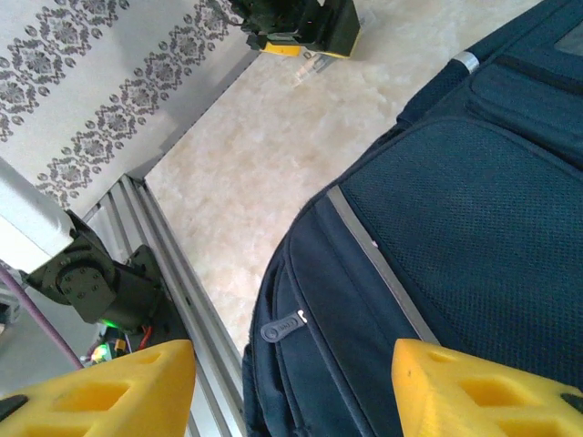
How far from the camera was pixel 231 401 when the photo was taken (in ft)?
1.068

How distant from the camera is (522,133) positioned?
207 millimetres

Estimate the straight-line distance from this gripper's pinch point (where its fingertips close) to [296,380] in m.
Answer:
0.122

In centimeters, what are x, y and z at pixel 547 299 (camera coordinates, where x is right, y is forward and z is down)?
(11.5, 15.9, 3.4)

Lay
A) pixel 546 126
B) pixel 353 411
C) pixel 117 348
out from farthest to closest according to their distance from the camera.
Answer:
1. pixel 117 348
2. pixel 546 126
3. pixel 353 411

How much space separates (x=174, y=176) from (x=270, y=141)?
182 millimetres

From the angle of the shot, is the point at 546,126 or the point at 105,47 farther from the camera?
the point at 105,47

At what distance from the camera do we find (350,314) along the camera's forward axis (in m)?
0.191

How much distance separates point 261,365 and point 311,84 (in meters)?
0.380

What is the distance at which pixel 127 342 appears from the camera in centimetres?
43.1

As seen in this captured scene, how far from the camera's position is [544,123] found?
0.199 m

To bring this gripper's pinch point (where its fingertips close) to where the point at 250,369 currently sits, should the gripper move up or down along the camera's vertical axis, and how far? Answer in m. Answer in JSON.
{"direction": "down", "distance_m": 0.069}

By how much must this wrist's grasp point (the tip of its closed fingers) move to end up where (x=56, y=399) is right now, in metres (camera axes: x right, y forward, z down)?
(-0.042, -0.030, -0.004)

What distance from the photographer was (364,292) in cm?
19.6

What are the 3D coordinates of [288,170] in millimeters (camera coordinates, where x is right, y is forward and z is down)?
(-4, 430, -62)

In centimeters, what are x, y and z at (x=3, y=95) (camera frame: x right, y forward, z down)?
(-41.4, 50.9, -18.3)

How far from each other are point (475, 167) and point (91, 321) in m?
0.371

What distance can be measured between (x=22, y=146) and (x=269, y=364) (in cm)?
56.0

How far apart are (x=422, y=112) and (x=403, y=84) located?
109mm

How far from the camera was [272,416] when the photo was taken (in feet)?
0.721

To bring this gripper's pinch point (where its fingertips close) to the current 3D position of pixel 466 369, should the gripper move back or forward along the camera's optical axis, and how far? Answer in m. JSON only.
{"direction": "back", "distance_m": 0.020}

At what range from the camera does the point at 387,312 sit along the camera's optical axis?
7.20 inches

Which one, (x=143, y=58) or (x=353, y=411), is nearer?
(x=353, y=411)

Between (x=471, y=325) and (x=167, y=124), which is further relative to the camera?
(x=167, y=124)

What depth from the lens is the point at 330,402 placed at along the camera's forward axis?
184 mm

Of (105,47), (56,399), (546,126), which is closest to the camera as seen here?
(56,399)

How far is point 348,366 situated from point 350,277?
0.054 meters
